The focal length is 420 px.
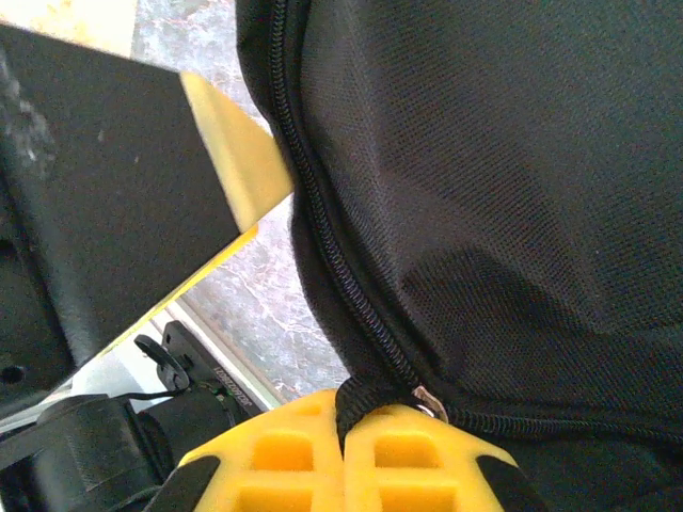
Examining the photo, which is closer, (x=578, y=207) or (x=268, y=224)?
(x=578, y=207)

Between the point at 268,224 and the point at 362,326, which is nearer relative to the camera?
the point at 362,326

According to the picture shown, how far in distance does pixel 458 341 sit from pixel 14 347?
0.329 feet

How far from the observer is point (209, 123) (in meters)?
0.086

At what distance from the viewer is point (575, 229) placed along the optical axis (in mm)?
111

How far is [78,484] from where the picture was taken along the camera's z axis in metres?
0.235

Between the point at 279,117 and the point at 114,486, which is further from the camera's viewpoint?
the point at 114,486

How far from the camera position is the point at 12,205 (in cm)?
7.2

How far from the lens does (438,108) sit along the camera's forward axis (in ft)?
0.367

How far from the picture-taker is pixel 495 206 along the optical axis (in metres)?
0.113

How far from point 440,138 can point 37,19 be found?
424 mm

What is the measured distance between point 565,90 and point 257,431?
10.6 centimetres

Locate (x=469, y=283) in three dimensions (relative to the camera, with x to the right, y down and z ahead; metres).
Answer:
(0.035, 0.009, 0.118)

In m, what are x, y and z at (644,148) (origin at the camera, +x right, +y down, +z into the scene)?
(0.073, -0.026, 0.102)

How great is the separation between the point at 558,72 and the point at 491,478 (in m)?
0.096

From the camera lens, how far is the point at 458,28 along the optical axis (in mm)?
109

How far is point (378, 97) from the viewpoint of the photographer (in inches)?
4.47

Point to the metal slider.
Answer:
[426,404]
